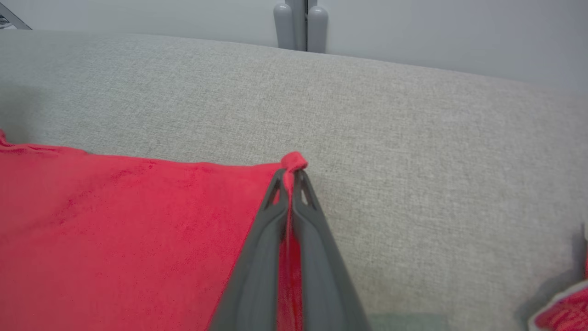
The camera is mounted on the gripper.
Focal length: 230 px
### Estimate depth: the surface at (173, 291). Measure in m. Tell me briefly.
Somewhere near 0.116 m.

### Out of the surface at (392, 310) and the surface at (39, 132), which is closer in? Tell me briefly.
Going with the surface at (392, 310).

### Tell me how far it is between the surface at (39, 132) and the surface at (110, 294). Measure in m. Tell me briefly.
Best guess: 0.168 m.

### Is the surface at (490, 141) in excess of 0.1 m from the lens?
yes

